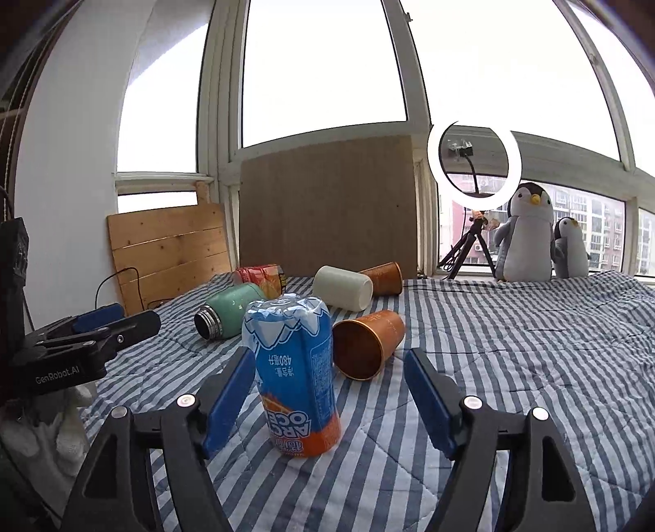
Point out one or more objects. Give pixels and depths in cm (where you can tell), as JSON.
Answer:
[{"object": "copper cup", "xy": [368, 342]}, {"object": "white cup", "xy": [344, 286], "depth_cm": 45.3}, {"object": "green flask", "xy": [227, 311], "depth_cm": 37.2}, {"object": "red jar", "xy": [260, 276], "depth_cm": 50.7}]

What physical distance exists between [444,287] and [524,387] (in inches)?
14.13

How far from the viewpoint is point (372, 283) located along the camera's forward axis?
50.7cm

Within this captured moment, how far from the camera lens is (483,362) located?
0.860ft

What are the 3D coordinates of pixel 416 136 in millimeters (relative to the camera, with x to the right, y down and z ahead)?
(244, -409, 581)

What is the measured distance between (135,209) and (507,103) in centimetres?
117.9

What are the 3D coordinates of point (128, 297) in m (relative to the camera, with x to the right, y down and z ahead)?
(-0.514, 0.034, 0.500)

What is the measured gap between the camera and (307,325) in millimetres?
153

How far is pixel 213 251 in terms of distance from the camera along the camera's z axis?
815mm

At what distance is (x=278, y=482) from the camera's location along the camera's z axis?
0.472 feet

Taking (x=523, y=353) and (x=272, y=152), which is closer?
(x=523, y=353)

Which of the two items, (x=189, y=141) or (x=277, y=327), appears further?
(x=189, y=141)

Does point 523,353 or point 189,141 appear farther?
point 189,141

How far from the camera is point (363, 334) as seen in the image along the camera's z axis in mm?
286

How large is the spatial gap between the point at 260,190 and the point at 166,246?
340mm

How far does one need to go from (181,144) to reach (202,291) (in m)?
0.561

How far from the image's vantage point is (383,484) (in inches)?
5.43

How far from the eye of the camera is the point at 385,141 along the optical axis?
596 millimetres
